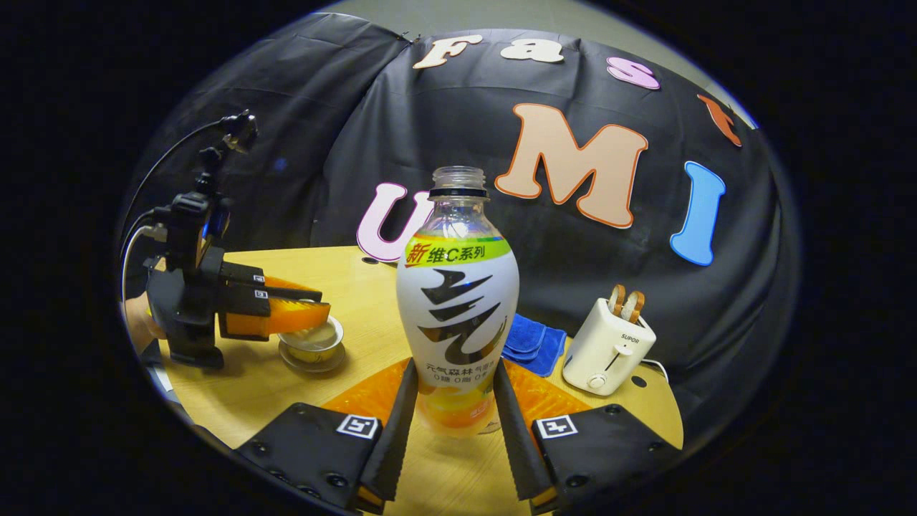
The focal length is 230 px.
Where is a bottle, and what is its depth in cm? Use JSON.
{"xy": [456, 280], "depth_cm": 8.5}
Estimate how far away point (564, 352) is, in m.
0.43
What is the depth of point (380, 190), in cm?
70.5
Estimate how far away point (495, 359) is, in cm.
10.7
